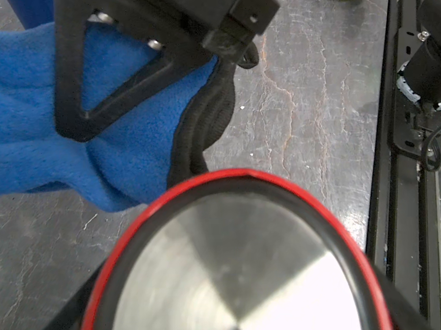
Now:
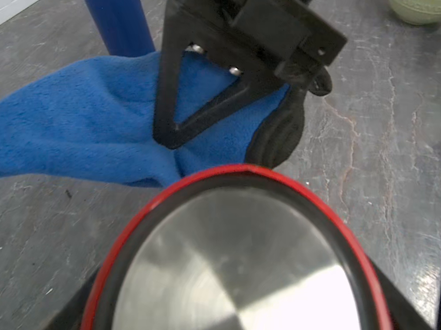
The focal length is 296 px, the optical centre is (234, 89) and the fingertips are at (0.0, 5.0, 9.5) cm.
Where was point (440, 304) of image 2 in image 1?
[366, 245]
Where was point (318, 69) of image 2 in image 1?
[250, 39]
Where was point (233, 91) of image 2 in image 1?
[154, 68]
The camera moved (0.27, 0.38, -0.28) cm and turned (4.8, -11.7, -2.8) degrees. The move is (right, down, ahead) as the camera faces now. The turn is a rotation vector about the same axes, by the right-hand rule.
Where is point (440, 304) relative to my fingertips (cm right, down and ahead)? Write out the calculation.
In image 1: (366, 245)
Lens distortion: small
Corrected for the turn = (366, 245) rotated by (-4.8, 11.7, 2.8) degrees = (447, 310)
Shift in x = 447 - 440 = 7 px, too small to triangulate
Depth by eye: about 24.2 cm
Right of the camera: about 16.9 cm
Down from the camera: about 16.5 cm
From the fingertips = (right, down, depth) - fingertips = (16.9, 16.5, 24.2) - (0.0, 5.0, 9.5) = (16.9, 11.5, 14.7) cm
If I closed now, would that point be between the fingertips? no
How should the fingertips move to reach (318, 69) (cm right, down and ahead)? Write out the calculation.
In image 1: (250, 39)
Lens distortion: small
Corrected for the turn = (250, 39) rotated by (-4.8, 11.7, 2.8) degrees = (314, 65)
Shift in x = 314 - 318 = -4 px, too small to triangulate
Depth by eye: about 12.6 cm
Right of the camera = (x - centre x) * depth / focal length = (318 - 234) * 12.6 / 296 = 3.6 cm
Down from the camera = (y - centre y) * depth / focal length = (69 - 89) * 12.6 / 296 = -0.9 cm
From the fingertips = (right, down, depth) - fingertips = (3.6, -0.9, 12.6) - (0.0, 5.0, 9.5) = (3.6, -5.9, 3.1) cm
If I closed now, would that point be between the fingertips? no
